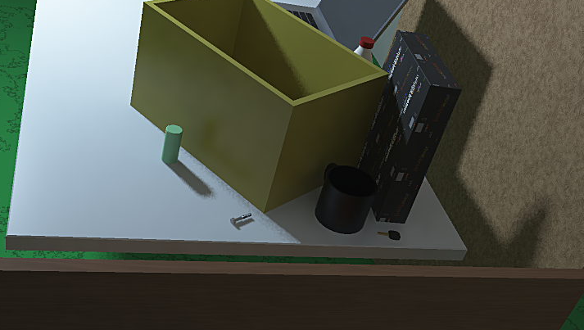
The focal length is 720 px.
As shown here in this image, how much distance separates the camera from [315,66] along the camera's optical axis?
55.35 inches

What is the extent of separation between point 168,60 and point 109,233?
353 mm

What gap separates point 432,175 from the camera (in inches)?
78.02

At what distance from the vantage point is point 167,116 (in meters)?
1.357

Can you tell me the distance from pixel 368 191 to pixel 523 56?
59.2 centimetres

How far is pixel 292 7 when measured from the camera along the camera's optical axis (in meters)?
1.996

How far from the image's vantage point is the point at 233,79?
120.5 cm

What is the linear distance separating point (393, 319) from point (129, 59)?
89.0cm

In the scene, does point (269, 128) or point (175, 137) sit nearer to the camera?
point (269, 128)

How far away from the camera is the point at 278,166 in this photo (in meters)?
1.198

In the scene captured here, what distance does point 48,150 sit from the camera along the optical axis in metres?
1.253

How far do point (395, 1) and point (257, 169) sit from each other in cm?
68.7

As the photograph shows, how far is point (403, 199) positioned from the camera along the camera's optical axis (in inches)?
50.68

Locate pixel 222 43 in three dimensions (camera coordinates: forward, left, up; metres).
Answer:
(1.512, 0.145, 0.252)

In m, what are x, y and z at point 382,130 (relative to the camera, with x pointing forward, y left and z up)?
(1.327, -0.165, 0.063)

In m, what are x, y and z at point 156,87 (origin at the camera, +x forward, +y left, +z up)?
(1.353, 0.252, 0.145)

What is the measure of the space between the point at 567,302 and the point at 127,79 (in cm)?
94.9

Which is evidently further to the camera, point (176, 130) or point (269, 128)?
point (176, 130)

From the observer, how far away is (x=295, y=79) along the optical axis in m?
1.452

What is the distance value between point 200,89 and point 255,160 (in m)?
0.166
